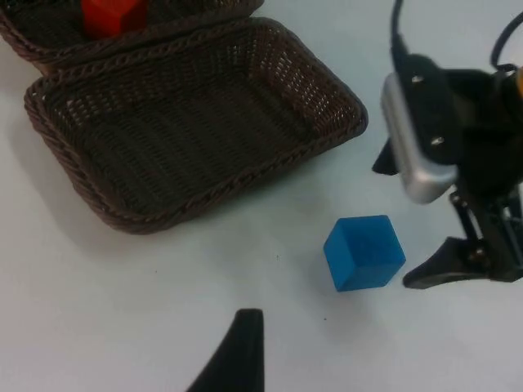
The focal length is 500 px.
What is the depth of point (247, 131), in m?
0.538
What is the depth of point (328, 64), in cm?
65.7
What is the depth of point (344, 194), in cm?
53.0
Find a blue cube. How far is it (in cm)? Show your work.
Pixel: (364, 252)
Endpoints: (326, 257), (401, 247)
Span in pixels = √((401 - 326)² + (257 - 247)²) = 76 px
Actual span ≈ 6.9 cm
Distance = focal length × actual span / span in pixels = 500 × 6.9 / 76 = 45.4 cm
